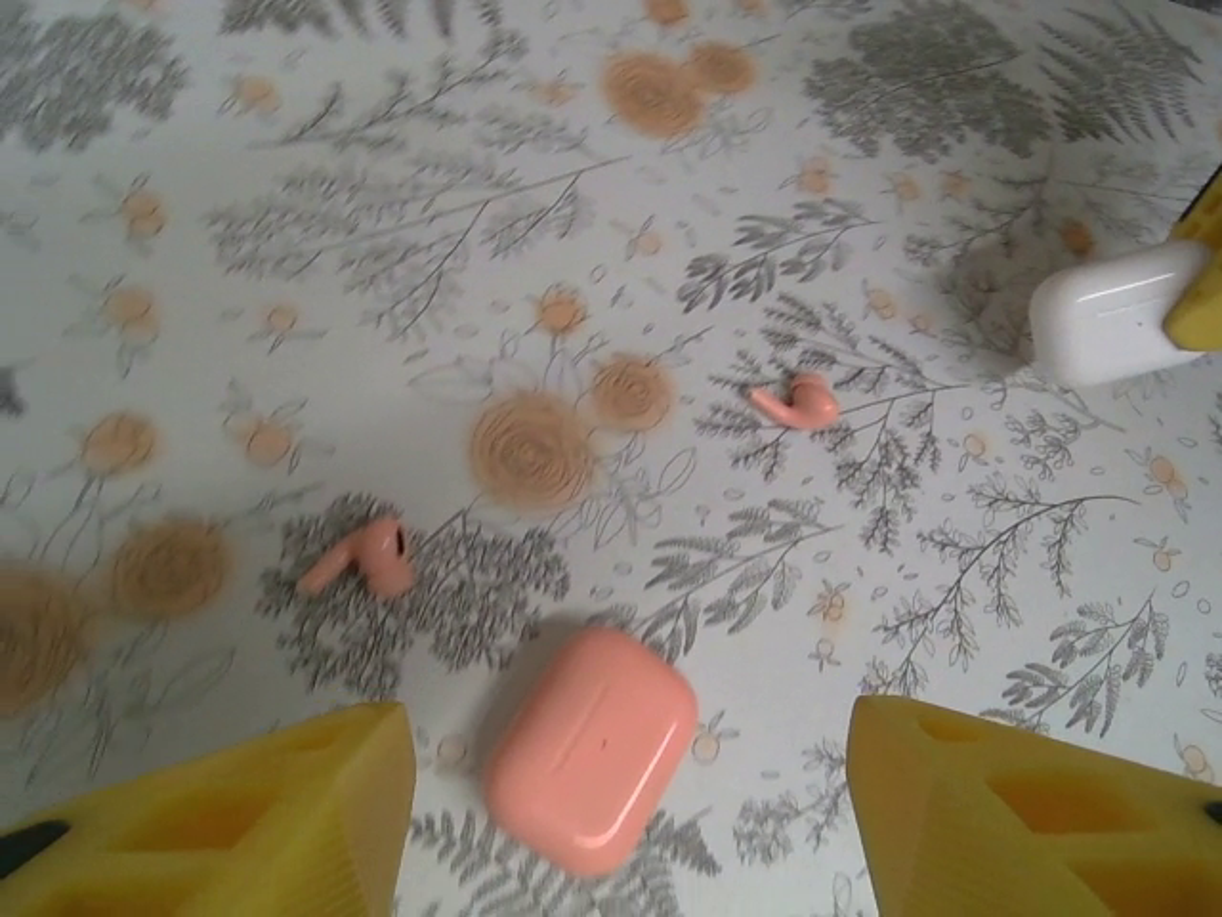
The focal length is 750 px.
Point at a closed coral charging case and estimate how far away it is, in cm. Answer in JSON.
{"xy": [589, 749], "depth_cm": 19.1}
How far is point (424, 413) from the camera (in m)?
0.23
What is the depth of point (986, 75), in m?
0.38
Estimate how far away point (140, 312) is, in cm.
22.2
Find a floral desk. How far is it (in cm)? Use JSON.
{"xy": [957, 631], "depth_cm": 25.6}
